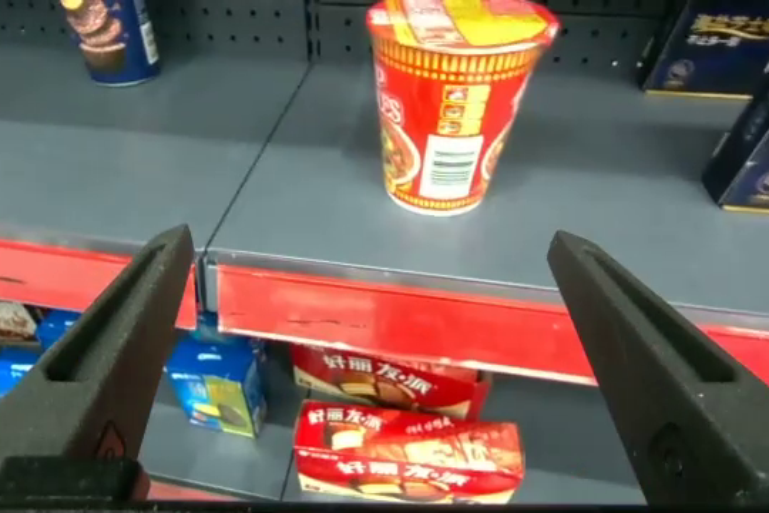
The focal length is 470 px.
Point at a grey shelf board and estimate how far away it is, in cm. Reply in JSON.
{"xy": [610, 147], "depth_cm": 35.4}
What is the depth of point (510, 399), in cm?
64.2
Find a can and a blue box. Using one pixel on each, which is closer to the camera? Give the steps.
Can: pixel (110, 23), depth ≈ 40.9 cm
Blue box: pixel (211, 369), depth ≈ 54.0 cm
Depths: 40.9 < 54.0
Closer: can
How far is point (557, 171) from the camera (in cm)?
33.2
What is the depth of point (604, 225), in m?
0.29
